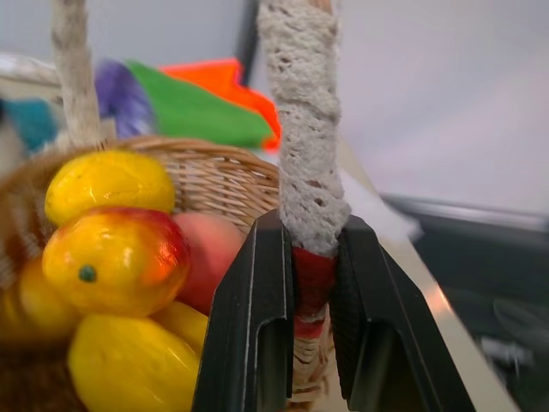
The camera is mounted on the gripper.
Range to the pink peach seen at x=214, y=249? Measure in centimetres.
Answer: Its depth is about 18.3 centimetres.
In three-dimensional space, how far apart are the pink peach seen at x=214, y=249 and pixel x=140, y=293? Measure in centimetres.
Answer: Close to 6.0 centimetres.
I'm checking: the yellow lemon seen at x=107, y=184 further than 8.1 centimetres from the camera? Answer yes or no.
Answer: Yes
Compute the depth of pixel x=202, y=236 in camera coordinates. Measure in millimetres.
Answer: The camera is 187 millimetres from pixel x=202, y=236.
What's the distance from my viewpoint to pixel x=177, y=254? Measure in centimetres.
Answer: 13.6 centimetres or so.
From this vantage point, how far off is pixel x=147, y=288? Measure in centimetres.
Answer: Somewhere near 12.7 centimetres.
